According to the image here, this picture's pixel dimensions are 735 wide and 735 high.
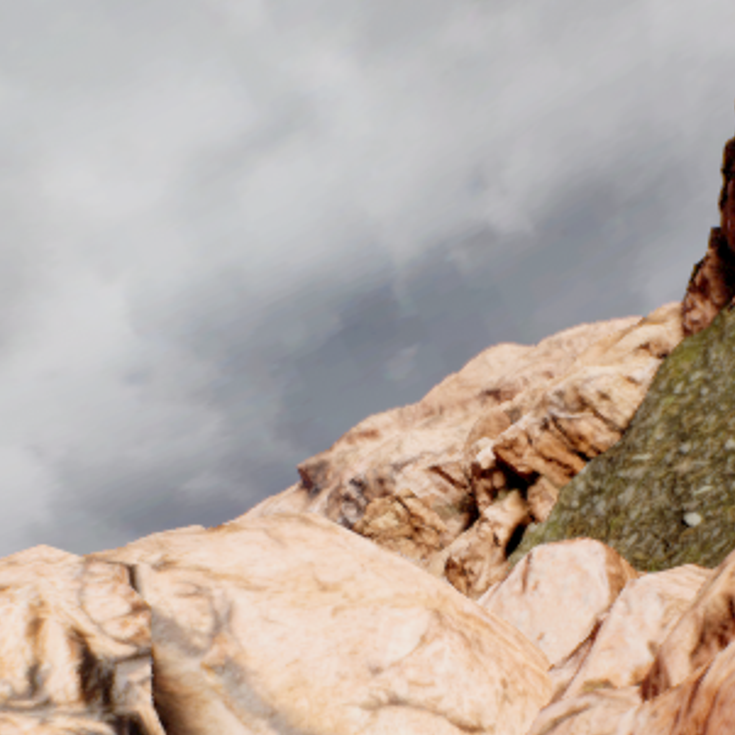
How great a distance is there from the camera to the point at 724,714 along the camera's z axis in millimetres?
8310

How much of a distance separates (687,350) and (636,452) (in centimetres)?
919

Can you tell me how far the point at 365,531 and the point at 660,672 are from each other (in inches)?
2145

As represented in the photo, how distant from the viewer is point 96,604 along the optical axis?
41.9ft

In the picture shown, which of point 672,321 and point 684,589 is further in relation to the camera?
point 672,321

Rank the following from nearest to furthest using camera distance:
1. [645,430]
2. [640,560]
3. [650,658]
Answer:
[650,658] < [640,560] < [645,430]

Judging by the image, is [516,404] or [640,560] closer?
[640,560]

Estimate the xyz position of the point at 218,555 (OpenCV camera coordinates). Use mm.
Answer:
(-3124, 4101, 16730)

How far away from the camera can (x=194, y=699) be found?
12.5 meters

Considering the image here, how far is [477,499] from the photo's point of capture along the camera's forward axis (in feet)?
195

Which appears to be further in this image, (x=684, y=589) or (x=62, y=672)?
(x=684, y=589)

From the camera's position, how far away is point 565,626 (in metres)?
17.7

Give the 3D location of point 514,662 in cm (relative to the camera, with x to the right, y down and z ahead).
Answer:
(316, 637, 1573)

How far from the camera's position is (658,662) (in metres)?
11.4

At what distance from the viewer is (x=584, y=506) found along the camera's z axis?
163 feet

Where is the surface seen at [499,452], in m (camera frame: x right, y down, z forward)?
(10.04, 6.59, 57.69)

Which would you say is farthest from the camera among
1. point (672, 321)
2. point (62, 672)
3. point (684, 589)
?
point (672, 321)

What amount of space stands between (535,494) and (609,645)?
41179 mm

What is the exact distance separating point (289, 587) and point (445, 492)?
49.8 m

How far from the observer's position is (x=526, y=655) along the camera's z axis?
16310 mm

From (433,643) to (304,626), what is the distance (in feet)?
8.74

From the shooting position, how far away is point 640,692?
12.1 meters

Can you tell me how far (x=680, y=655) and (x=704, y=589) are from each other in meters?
1.77
